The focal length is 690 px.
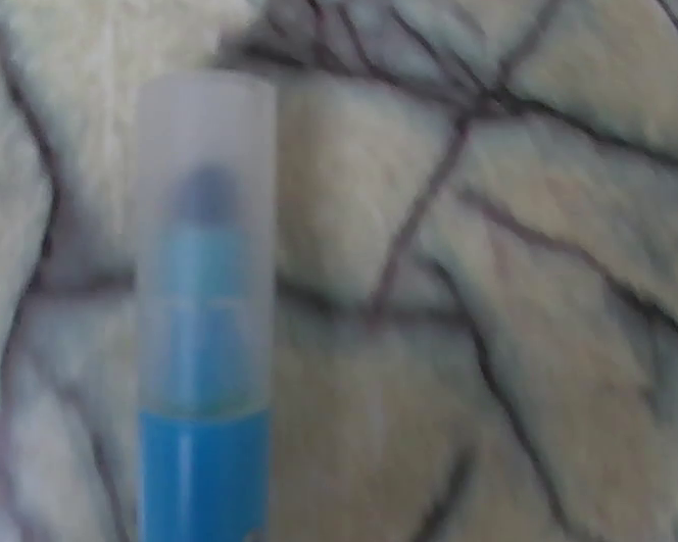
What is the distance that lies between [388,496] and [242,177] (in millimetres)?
51

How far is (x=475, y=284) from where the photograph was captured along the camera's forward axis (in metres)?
0.096

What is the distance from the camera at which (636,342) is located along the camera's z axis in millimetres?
103

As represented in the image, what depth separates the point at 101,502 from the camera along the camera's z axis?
85 mm

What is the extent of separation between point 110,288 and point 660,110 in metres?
0.092

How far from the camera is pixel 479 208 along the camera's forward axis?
9.6 centimetres

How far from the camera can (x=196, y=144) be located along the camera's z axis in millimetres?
69

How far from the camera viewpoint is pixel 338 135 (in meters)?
0.091

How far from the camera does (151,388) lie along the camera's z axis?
0.069m

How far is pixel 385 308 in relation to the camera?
9.3cm

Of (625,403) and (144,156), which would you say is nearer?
(144,156)

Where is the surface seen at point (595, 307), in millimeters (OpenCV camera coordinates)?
(40, 5, 101)

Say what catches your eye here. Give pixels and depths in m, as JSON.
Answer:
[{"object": "blue pen", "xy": [205, 529], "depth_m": 0.068}, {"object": "marbled table", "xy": [584, 354], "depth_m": 0.101}]

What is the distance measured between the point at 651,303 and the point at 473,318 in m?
0.034

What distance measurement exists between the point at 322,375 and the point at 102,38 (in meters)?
0.054

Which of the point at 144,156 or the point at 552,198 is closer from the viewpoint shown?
the point at 144,156

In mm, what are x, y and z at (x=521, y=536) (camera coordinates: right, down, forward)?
(30, 40, 100)
